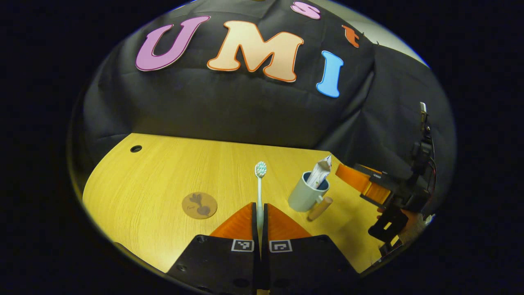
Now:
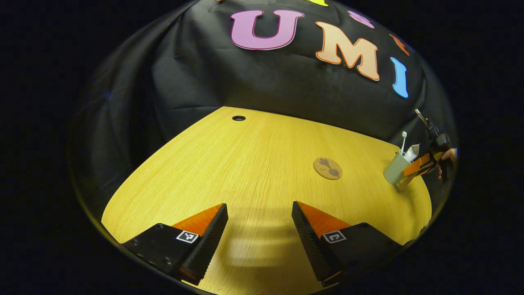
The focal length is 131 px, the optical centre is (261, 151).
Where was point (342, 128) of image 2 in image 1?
[248, 143]
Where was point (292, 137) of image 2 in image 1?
[172, 168]
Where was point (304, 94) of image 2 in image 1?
[197, 113]
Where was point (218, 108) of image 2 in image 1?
[126, 136]
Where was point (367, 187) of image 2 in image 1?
hidden
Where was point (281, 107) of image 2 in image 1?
[176, 129]
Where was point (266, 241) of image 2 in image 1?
out of view
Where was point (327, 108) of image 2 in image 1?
[225, 124]
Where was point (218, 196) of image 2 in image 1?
out of view
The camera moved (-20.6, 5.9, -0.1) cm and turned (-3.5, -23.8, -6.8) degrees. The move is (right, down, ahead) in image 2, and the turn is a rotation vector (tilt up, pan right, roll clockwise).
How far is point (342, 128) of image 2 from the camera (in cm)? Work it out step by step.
Match in image 1: (248, 143)
Lens distortion: too large to triangulate
Estimated depth: about 54.8 cm
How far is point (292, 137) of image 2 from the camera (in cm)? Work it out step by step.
Match in image 1: (172, 168)
Lens distortion: too large to triangulate
Estimated depth: about 39.4 cm
